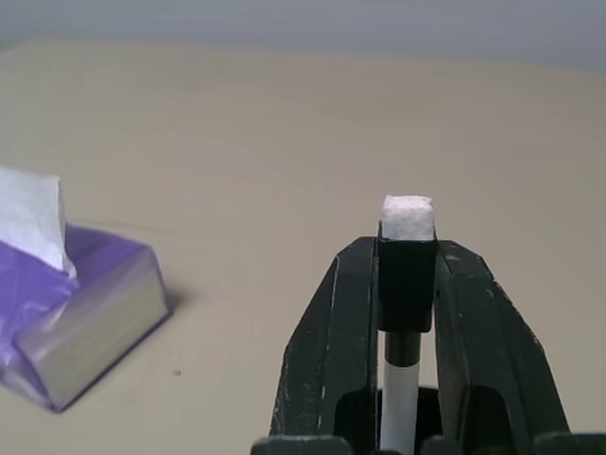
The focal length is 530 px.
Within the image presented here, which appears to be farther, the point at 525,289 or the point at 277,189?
the point at 277,189

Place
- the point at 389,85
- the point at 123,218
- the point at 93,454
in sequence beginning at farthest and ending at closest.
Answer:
the point at 389,85 > the point at 123,218 > the point at 93,454

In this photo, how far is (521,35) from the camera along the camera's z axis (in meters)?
1.24

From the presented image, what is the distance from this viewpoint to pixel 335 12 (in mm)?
1331

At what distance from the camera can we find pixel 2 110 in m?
0.80

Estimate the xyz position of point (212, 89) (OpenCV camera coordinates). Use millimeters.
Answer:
(-139, -216, 850)

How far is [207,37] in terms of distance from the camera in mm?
1454

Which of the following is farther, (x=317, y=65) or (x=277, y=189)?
(x=317, y=65)

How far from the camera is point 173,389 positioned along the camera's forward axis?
1.118 ft

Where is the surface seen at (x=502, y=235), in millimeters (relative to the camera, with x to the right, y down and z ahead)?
(180, 7, 473)

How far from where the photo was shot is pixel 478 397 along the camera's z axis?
0.08 m

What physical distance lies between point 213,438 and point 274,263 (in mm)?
166

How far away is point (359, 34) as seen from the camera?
134.1 centimetres

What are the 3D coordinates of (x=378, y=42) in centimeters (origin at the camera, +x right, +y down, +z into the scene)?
(19.3, -47.0, 134.1)

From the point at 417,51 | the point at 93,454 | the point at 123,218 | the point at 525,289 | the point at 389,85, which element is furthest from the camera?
the point at 417,51

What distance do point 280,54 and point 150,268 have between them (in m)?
0.76

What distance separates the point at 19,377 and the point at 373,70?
0.76m

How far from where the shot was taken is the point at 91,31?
5.052 feet

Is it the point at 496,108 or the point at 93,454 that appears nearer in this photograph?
the point at 93,454

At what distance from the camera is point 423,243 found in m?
0.12

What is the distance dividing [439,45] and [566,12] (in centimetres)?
29.9

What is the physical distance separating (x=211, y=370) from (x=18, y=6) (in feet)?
5.23

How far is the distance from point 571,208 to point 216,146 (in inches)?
15.84
